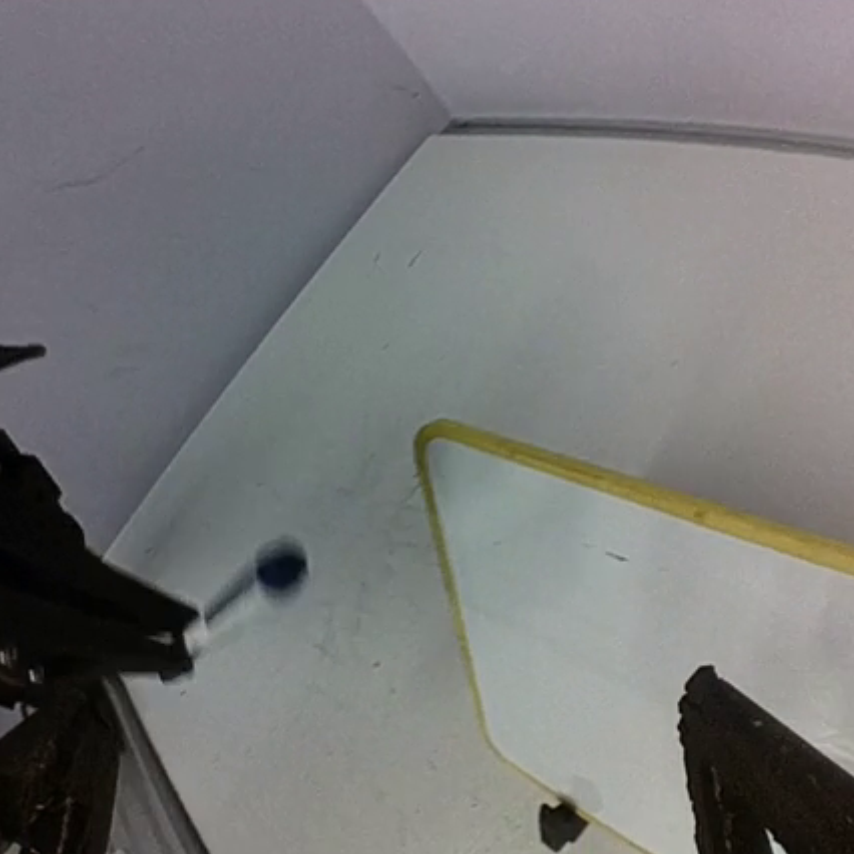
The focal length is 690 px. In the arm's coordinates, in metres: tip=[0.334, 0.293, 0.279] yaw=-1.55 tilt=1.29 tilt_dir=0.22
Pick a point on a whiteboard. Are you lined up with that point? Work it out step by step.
Whiteboard: pixel (598, 586)
Spot straight below the gripper: (728, 826)
Gap right in the picture ≈ 0.000 m
Gap up in the picture ≈ 0.074 m
Picture right, in the arm's axes = (cos(yaw), sin(yaw)) = (cos(-1.55), sin(-1.55)) = (0.021, -1.000)
Picture up, in the arm's axes = (-sin(yaw), cos(yaw)) = (1.000, 0.021)
Move = gap right × picture right + gap up × picture up = 0.000 × (0.021, -1.000) + 0.074 × (1.000, 0.021) = (0.074, 0.002) m
New position = tip + move = (0.334, 0.293) + (0.074, 0.002) = (0.408, 0.295) m
Distance to move = √(0.074² + 0.002²) = 0.074 m
Lined up (within 0.02 m)? 0.074 ≥ 0.02, so no
